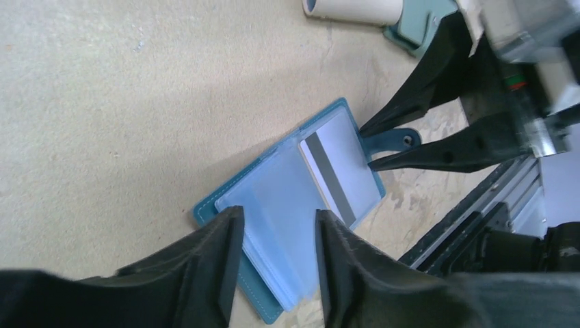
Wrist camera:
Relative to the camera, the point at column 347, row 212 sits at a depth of 0.248 m.
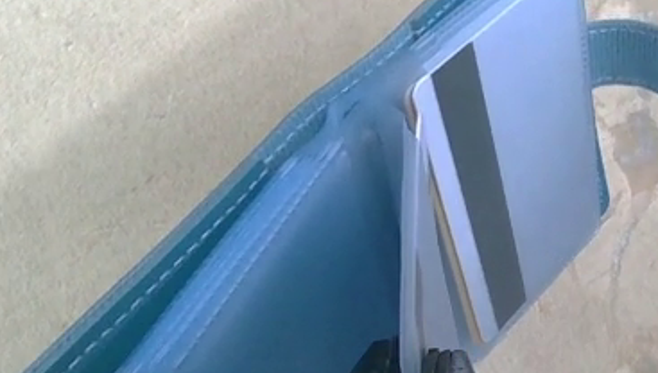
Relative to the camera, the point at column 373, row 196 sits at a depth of 0.141 m.
